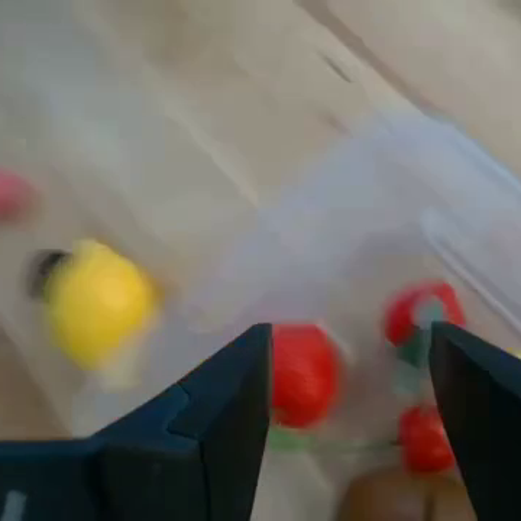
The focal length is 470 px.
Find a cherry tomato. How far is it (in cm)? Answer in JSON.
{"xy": [306, 356], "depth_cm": 17.4}
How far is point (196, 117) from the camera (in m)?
0.239
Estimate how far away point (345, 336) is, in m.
0.208
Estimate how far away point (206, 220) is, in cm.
22.7
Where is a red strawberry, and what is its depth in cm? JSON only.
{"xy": [401, 313], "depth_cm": 18.9}
